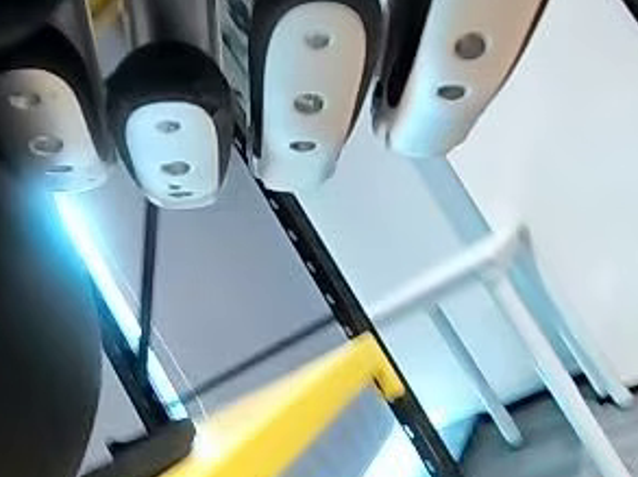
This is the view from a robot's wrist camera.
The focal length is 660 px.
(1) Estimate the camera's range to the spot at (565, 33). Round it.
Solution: 204 centimetres
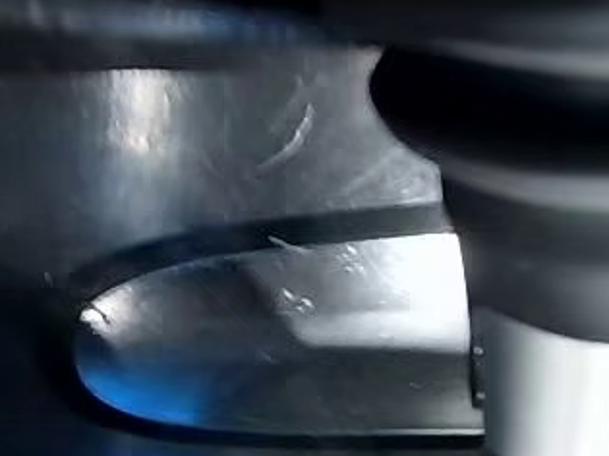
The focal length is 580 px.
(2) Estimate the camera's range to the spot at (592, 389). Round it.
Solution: 9 centimetres
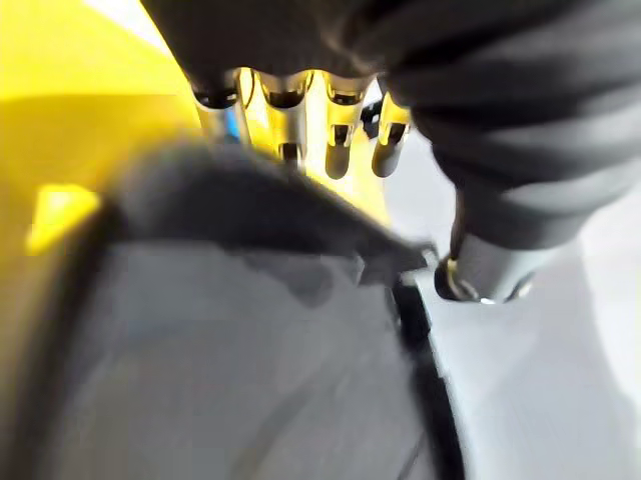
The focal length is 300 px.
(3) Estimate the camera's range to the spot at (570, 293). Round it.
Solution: 58 centimetres
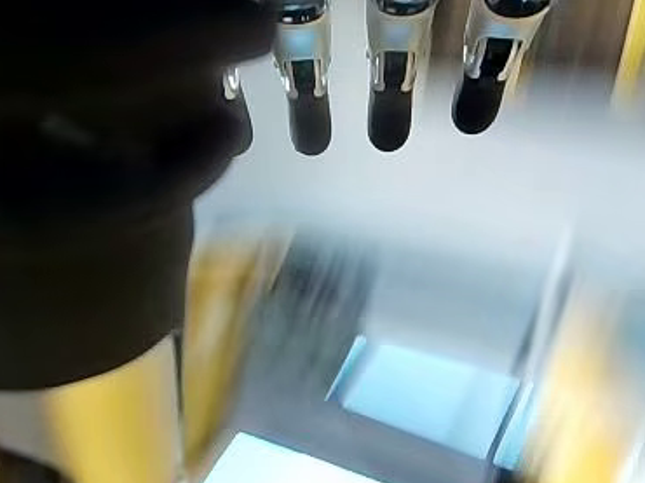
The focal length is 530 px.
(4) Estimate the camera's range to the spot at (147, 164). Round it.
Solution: 7 centimetres
